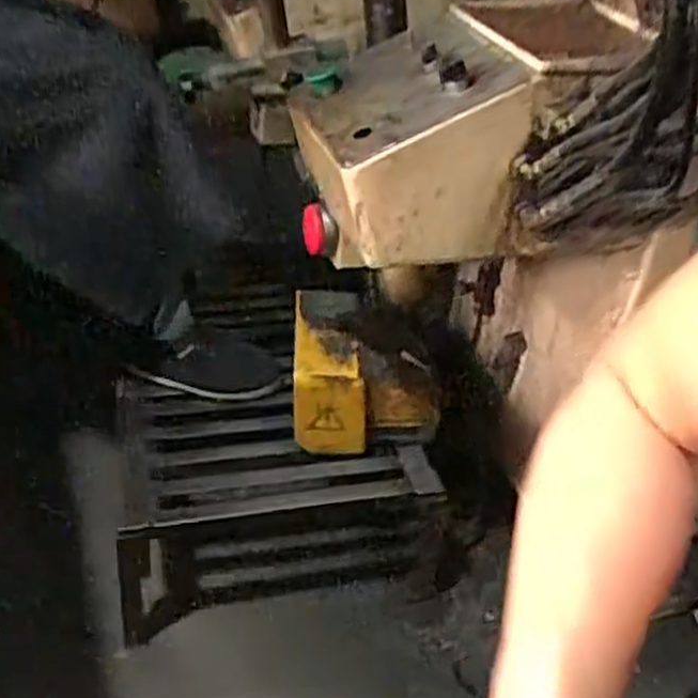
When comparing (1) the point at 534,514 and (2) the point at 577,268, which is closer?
(1) the point at 534,514

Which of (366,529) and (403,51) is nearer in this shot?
(403,51)

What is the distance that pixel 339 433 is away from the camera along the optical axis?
123.9cm

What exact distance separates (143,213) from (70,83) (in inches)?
8.68

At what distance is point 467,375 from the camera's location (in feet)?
4.44

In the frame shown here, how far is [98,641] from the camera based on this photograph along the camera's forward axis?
1.16 meters

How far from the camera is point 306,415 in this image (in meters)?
1.22

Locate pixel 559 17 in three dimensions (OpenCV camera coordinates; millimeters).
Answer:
(250, -393, 1005)

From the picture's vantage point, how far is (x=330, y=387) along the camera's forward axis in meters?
1.21

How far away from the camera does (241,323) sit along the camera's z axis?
150.0 centimetres

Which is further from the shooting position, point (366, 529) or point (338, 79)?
point (366, 529)

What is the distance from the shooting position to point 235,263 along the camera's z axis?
4.467 ft

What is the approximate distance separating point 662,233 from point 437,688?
76.6 cm

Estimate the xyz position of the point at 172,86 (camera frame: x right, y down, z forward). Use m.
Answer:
(-0.234, -0.348, 1.107)

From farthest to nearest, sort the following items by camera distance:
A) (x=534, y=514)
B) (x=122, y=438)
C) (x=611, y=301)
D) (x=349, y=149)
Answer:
(x=122, y=438) > (x=611, y=301) > (x=349, y=149) > (x=534, y=514)

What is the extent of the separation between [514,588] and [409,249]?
0.59 metres

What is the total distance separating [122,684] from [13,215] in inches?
26.88

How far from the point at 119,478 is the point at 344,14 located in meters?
0.82

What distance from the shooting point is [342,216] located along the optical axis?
1.03 m

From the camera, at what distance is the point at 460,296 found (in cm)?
142.4

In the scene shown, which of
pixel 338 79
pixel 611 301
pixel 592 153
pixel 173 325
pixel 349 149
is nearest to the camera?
pixel 592 153

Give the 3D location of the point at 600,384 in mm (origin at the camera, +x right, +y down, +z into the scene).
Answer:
(125, 18, 421)

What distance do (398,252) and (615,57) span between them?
0.30 m
